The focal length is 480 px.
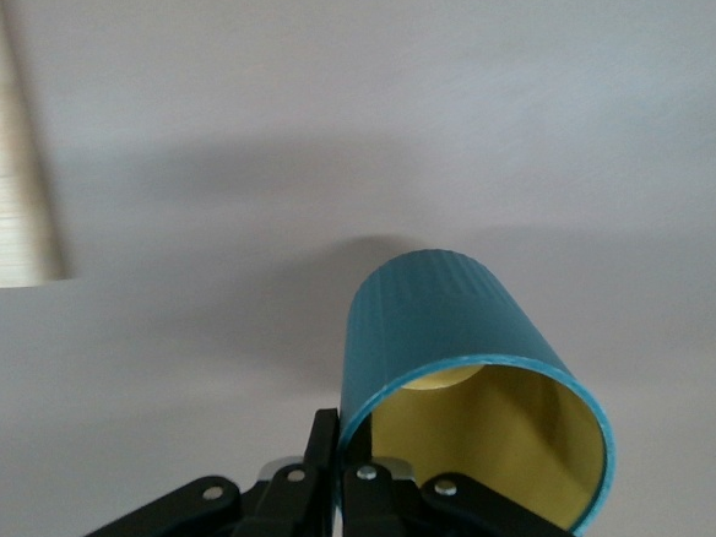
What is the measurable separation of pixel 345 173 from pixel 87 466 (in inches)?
10.11

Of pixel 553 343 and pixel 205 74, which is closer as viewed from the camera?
pixel 205 74

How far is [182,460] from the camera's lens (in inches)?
12.27

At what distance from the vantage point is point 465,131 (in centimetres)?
24.7

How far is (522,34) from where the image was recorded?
233mm

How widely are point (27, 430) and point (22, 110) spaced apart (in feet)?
0.657

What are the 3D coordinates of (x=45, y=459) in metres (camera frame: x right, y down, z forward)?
(-0.205, 0.125, 0.318)

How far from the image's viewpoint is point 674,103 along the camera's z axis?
236 mm

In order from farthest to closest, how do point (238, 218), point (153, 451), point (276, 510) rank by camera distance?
point (153, 451), point (238, 218), point (276, 510)

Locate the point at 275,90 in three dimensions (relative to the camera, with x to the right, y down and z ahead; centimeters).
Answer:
(-4.3, -9.3, 24.8)

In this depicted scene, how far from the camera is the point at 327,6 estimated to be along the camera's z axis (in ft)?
0.772

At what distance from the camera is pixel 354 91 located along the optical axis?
24.5cm

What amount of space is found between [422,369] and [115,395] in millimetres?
247

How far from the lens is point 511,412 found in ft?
0.669

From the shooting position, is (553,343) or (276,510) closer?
(276,510)

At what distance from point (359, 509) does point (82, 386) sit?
0.266 metres

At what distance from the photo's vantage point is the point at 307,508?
10.5cm
